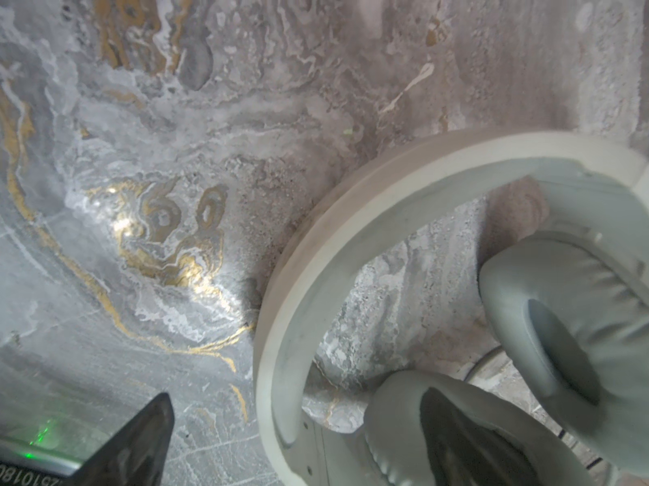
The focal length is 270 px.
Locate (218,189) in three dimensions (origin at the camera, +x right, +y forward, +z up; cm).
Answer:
(-4.4, 10.9, 2.0)

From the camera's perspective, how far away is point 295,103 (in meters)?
0.109

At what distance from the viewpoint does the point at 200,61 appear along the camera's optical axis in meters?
0.093

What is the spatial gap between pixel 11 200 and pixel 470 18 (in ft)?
0.621

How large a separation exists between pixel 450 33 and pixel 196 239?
135 millimetres

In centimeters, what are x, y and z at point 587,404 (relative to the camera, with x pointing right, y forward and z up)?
(12.2, 13.9, -7.0)

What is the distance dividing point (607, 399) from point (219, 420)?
185 millimetres

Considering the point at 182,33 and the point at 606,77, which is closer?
the point at 182,33

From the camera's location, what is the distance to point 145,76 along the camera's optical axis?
88 mm

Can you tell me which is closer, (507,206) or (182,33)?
(182,33)

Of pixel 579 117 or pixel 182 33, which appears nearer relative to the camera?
pixel 182 33

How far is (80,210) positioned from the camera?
0.304ft

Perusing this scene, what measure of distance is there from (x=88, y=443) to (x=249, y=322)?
4.02 inches

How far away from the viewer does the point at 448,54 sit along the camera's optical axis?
0.416ft

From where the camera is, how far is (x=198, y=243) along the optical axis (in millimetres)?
113

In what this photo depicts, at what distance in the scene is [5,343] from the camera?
97 millimetres

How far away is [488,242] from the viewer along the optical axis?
0.179 metres
